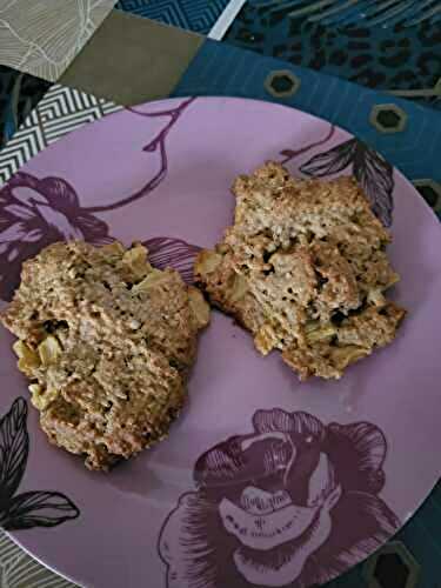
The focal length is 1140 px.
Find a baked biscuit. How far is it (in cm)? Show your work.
Location: (305, 271)
Opposite edges: (241, 176), (359, 358)
Size in the image = sqrt((359 - 241)^2 + (358 - 176)^2) = 217 px
Physical size ≈ 9.0 cm
Distance from the camera = focal length * physical size / size in the image = 1140 * 9.0 / 217 = 47.3 cm
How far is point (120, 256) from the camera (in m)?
0.488
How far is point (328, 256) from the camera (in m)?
0.469
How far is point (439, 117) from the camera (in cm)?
56.1
